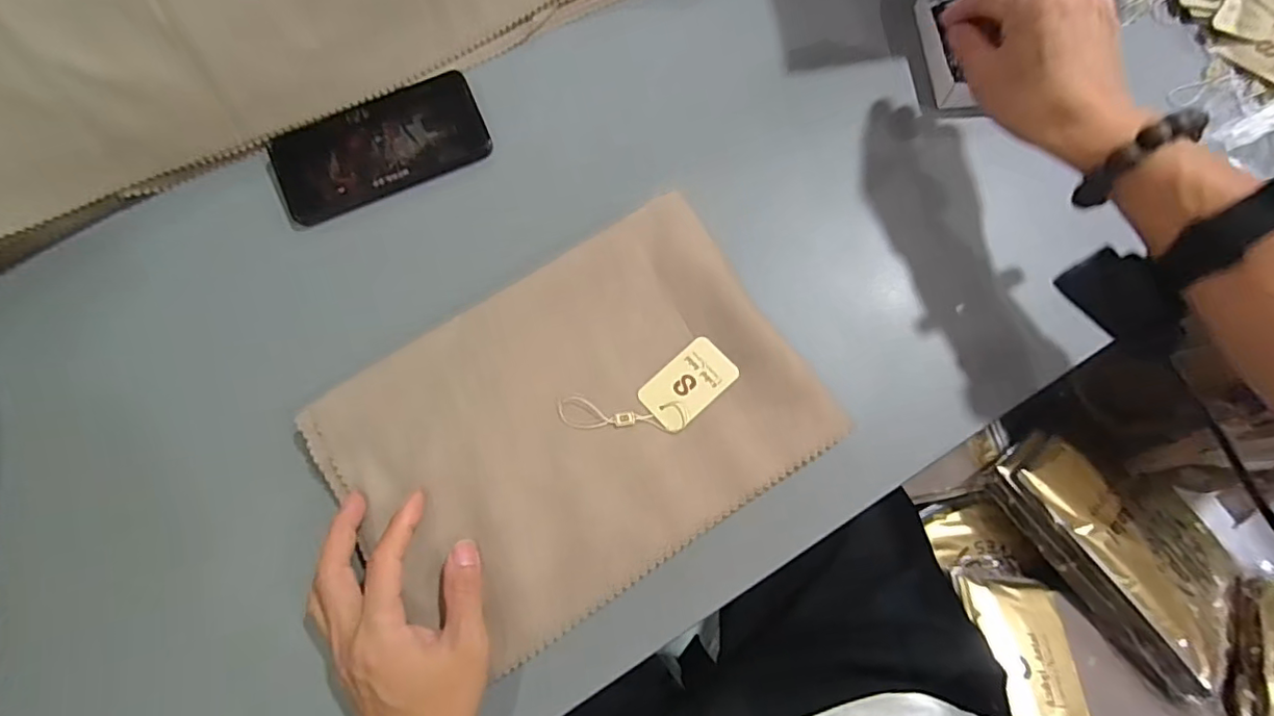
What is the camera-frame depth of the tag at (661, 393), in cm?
39.9
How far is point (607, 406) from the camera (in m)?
0.370
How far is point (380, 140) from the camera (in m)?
0.459
